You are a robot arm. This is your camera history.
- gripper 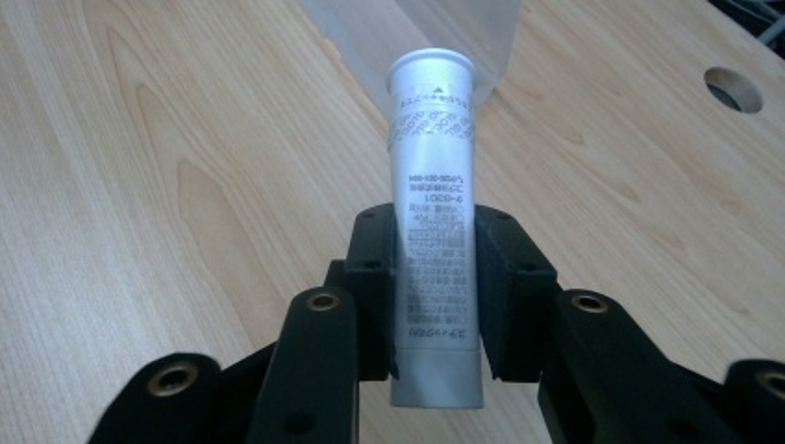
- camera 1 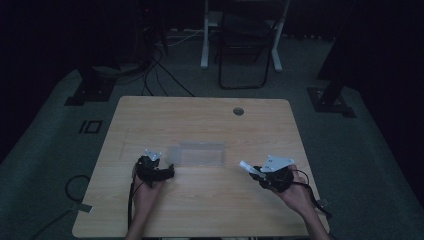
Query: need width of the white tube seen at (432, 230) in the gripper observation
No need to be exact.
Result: 19 millimeters
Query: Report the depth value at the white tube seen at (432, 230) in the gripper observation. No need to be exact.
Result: 95 millimeters
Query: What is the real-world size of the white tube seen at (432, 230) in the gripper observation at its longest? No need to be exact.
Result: 93 millimeters
